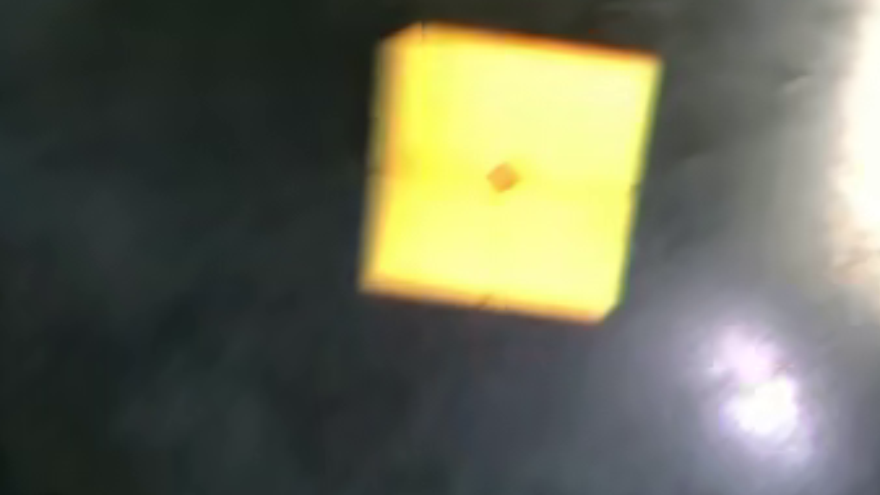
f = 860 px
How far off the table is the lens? 21.7 cm
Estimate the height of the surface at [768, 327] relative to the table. 0.0 cm
